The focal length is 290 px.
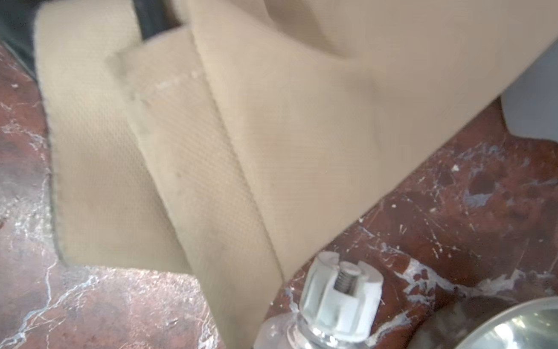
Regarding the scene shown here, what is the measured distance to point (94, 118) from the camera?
0.06m

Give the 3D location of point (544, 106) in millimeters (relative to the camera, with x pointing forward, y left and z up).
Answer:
(159, -131, 31)

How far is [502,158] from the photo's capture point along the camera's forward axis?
0.18m

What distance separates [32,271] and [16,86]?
0.08m

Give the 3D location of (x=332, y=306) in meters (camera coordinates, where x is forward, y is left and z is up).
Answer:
(0.118, -0.022, -0.051)

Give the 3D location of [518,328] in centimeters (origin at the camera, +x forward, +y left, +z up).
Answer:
(18.5, -14.7, -8.9)

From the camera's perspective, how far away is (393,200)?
0.564 ft

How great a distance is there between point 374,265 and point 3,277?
0.659ft

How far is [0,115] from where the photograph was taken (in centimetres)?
12.1

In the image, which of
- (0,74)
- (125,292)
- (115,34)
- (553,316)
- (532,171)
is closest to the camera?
(115,34)

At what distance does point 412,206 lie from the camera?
0.18 m

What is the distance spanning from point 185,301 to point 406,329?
0.14m

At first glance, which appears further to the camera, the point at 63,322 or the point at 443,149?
the point at 443,149

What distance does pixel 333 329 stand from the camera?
0.12 metres

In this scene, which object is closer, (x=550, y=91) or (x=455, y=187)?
(x=550, y=91)

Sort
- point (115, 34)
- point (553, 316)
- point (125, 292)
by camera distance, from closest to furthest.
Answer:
point (115, 34) < point (125, 292) < point (553, 316)

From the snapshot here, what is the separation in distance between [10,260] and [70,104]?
12.5 centimetres

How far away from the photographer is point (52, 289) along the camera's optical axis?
0.14m

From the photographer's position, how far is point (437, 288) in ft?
0.62

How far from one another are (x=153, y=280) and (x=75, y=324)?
0.05 meters

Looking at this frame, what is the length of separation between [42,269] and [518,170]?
27.3 cm

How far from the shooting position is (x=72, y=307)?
0.455 ft
